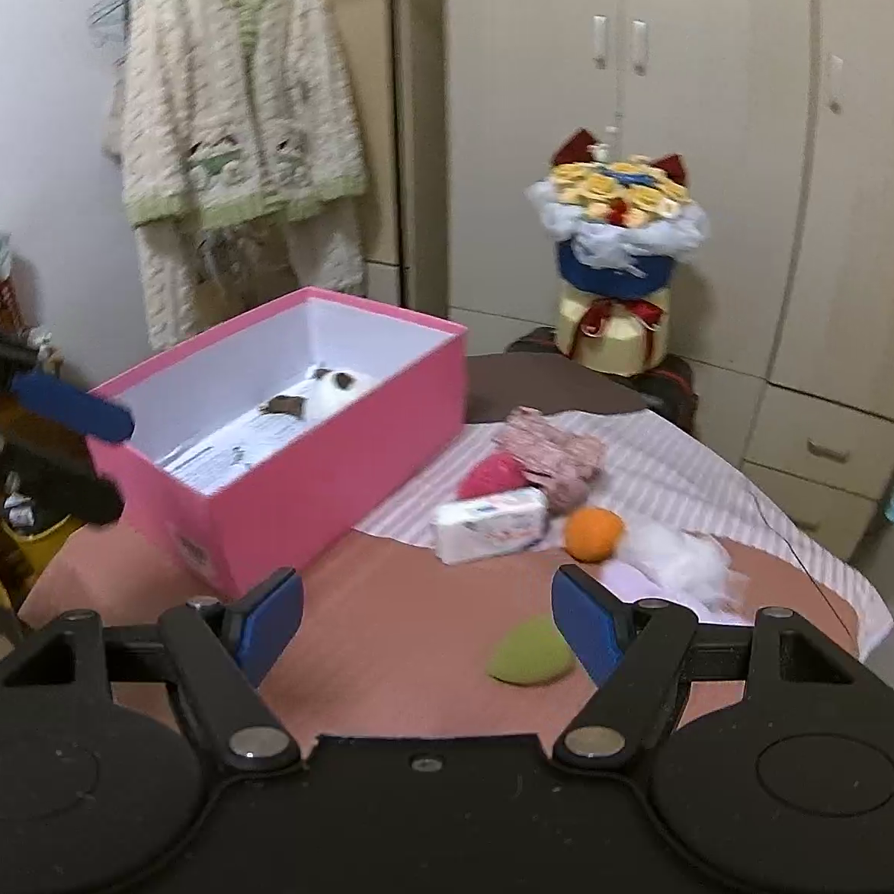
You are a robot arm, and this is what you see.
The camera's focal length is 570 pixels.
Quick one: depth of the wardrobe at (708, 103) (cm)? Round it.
I'd say 75 centimeters.

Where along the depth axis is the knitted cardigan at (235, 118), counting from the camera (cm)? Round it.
Roughly 97 centimeters.

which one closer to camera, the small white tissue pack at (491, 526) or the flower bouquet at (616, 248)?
The small white tissue pack is nearer the lens.

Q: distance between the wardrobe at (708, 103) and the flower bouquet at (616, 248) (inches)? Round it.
Close to 15 inches.

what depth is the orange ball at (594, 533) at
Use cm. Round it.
Roughly 40 centimeters from the viewpoint.

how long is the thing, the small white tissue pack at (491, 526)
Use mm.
It's about 87 millimeters long.

